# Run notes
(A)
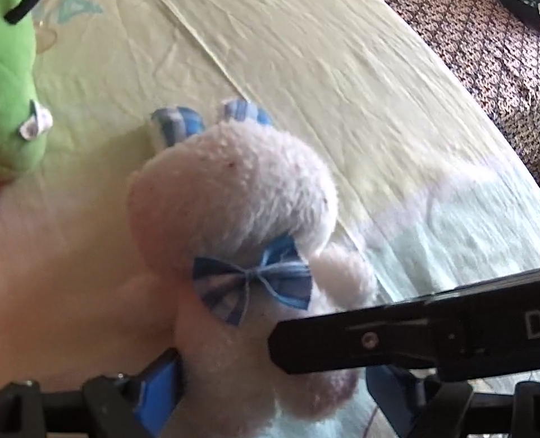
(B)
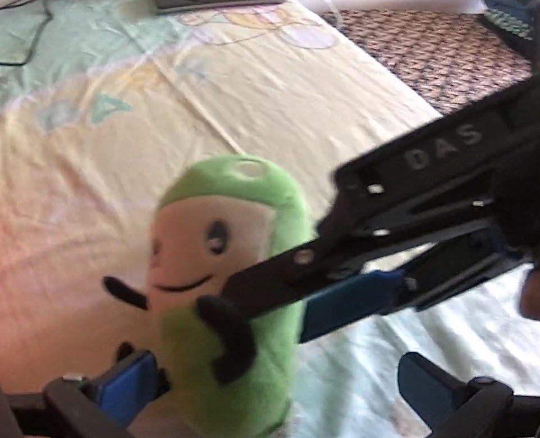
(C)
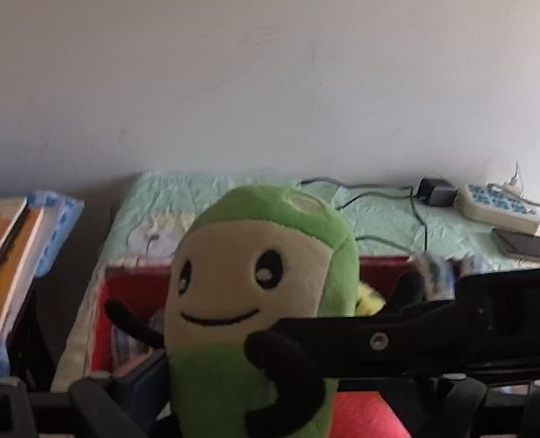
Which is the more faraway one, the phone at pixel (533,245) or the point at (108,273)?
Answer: phone at pixel (533,245)
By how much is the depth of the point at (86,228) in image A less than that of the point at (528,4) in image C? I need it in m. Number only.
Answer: 0.393
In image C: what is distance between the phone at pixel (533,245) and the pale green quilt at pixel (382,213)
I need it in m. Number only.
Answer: 0.284
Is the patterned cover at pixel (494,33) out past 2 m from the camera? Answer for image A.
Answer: no
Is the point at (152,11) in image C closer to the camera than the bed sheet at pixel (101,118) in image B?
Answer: no
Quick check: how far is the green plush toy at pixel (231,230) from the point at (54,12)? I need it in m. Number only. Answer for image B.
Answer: 0.475
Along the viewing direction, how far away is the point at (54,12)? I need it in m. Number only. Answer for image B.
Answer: 0.443
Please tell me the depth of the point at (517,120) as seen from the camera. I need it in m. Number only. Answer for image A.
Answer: 0.600
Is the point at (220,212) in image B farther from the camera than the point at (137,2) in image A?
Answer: no
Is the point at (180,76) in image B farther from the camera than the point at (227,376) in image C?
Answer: yes
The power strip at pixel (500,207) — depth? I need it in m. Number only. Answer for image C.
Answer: 0.671
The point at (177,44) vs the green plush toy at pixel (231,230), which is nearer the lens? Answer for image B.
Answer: green plush toy at pixel (231,230)
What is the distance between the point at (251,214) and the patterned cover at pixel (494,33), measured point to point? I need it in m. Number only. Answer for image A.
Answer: 0.801
